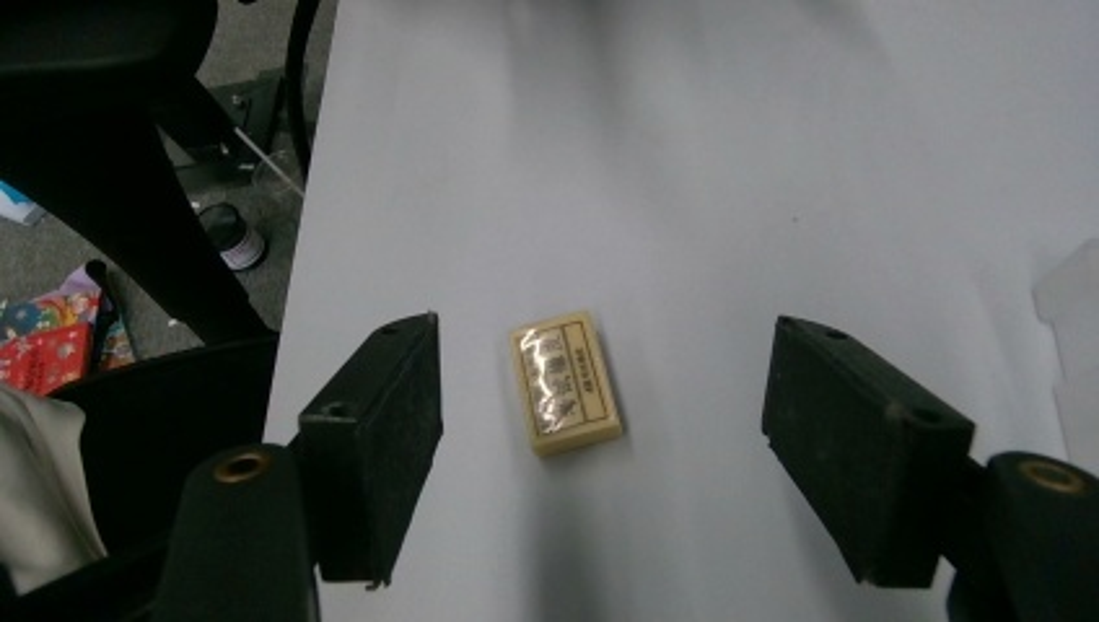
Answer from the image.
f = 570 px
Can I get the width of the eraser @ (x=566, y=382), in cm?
2.3 cm
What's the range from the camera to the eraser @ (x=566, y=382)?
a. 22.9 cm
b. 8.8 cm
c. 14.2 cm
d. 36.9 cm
c
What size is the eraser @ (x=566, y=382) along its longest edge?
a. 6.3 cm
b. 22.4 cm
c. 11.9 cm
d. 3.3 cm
d
